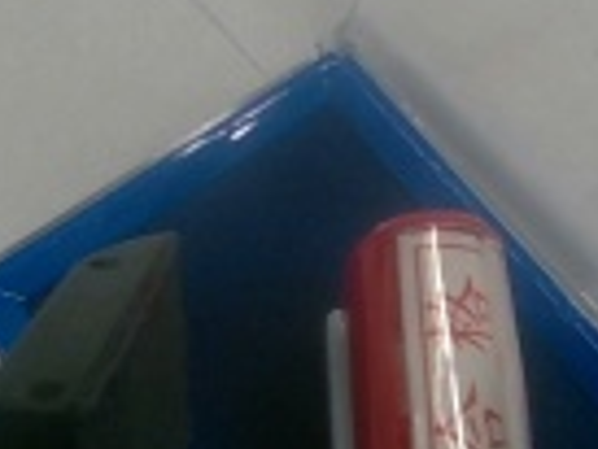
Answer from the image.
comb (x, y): Not in view.
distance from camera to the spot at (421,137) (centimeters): 17.2
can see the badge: No.
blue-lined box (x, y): (259,207)
